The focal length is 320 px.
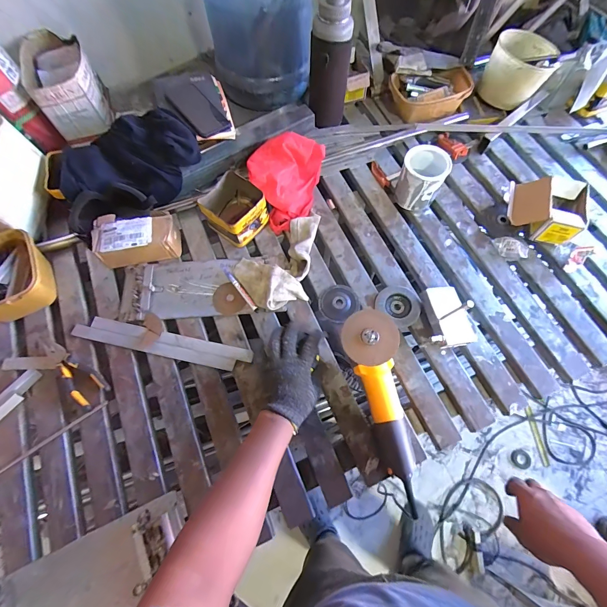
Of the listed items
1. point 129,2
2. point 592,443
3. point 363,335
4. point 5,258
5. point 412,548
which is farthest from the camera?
point 592,443

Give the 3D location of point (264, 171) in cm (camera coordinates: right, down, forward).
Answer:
(-8.7, -29.4, 71.9)

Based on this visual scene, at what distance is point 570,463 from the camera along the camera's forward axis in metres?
1.361

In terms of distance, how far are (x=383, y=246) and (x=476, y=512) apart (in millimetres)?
1200

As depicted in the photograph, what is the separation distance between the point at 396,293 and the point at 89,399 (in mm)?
665

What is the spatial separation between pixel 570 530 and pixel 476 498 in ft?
3.483

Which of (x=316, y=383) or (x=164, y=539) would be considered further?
(x=164, y=539)

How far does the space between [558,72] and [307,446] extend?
1092mm

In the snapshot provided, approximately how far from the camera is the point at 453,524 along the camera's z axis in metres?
1.269

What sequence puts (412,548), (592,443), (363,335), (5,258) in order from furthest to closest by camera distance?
(592,443), (412,548), (5,258), (363,335)

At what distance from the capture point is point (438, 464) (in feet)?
4.459

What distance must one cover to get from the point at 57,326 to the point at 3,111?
46.7 cm

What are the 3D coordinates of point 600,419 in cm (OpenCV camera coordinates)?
(130.1, 50.8, 141.1)

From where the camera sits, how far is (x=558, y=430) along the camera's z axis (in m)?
1.396

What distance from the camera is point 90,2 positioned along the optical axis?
75.3cm

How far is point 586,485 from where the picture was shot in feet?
4.383

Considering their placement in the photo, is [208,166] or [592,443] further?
[592,443]

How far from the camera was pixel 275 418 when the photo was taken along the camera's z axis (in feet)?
1.804

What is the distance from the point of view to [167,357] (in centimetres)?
66.8

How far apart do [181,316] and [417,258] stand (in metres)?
0.545

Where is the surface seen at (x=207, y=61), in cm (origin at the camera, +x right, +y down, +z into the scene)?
(-28.8, -72.9, 97.0)

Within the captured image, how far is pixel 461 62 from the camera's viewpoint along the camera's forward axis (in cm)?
83.0

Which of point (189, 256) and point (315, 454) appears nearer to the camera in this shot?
point (315, 454)
